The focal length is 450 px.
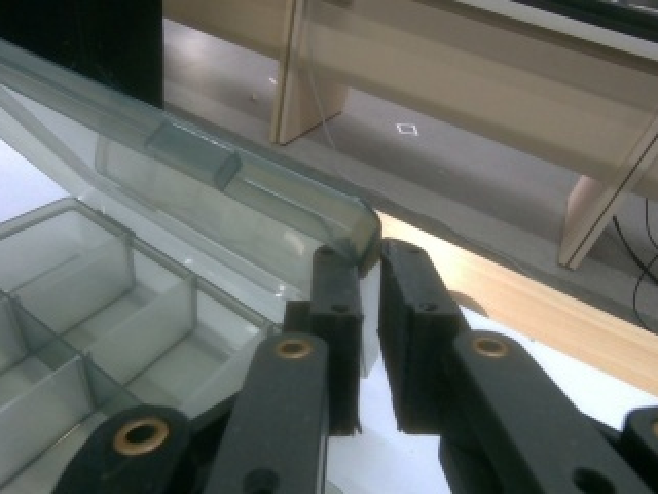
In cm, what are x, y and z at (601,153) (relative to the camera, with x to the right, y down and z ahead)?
(83.0, -28.5, 136.0)

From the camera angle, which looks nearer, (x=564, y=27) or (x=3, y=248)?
(x=3, y=248)

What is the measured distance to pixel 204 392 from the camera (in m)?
0.177

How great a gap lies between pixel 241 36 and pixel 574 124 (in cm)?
121.5

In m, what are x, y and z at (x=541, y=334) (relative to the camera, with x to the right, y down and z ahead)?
(0.157, 0.065, 0.331)

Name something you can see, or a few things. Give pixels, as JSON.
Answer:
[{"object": "lid", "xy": [200, 155]}]

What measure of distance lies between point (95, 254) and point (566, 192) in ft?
7.308

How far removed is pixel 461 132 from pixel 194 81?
1.401 m

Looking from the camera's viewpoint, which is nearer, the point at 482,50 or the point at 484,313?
the point at 484,313

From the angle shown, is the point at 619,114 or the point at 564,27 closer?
the point at 564,27

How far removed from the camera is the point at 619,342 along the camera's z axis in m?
0.340

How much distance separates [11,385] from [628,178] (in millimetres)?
1571

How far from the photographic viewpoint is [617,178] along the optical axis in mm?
1362

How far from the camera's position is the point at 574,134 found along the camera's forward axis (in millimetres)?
1367

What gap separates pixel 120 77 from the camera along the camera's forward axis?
1.343 m

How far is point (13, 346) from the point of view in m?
0.208

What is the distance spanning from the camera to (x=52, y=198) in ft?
1.034

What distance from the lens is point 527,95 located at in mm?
1370
